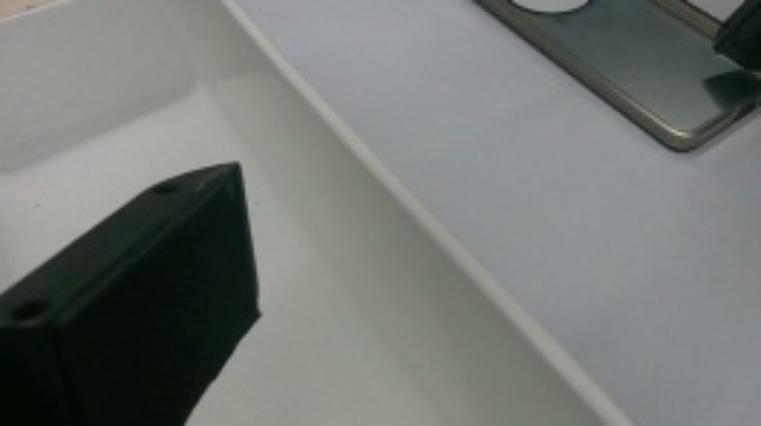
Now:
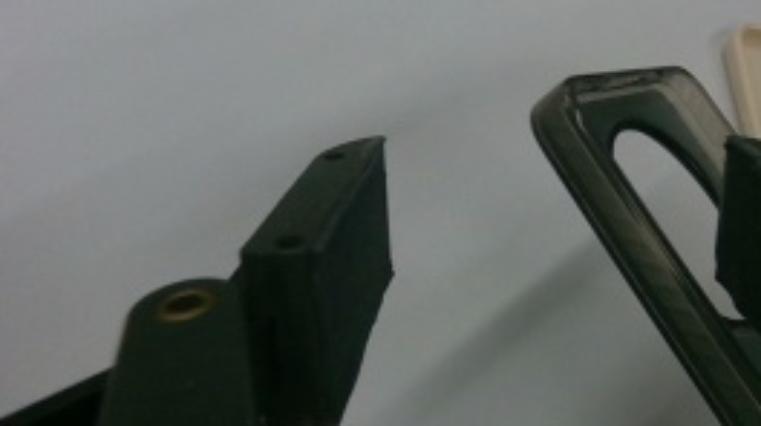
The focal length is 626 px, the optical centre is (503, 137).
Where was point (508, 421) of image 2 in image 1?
[658, 117]
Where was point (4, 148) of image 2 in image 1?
[302, 23]
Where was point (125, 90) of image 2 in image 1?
out of view
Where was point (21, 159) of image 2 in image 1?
[313, 26]
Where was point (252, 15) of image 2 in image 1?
out of view
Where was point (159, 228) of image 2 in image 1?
[399, 47]
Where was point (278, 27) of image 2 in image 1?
out of view
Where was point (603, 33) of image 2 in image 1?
out of view
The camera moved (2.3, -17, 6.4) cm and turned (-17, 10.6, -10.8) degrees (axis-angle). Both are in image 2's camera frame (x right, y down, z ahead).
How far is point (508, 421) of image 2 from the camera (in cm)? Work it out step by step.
In image 1: (658, 117)
Lens distortion: small
Without the rotation = (658, 117) rotated by (17, -10.6, 10.8) degrees = (562, -53)
Parallax in y = -53 - 421 = -474 px
Pixels from centre = -53 - 137 = -190 px
Depth = (focal length * move down - pixels from centre * move ahead) / parallax = (626 * (-17) - (-190) * 6.4) / (-474) = (-10642 - (-1216)) / (-474) = -9426 / (-474) = 19.9 cm
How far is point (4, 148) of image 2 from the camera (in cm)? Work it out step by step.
In image 1: (302, 23)
Lens distortion: small
Without the rotation = (302, 23) rotated by (17, -10.6, 10.8) degrees = (180, -264)
Parallax in y = -264 - 148 = -412 px
Pixels from centre = -264 - 137 = -401 px
Depth = (focal length * move down - pixels from centre * move ahead) / parallax = (626 * (-17) - (-401) * 6.4) / (-412) = (-10642 - (-2566.4)) / (-412) = -8075.6 / (-412) = 19.6 cm
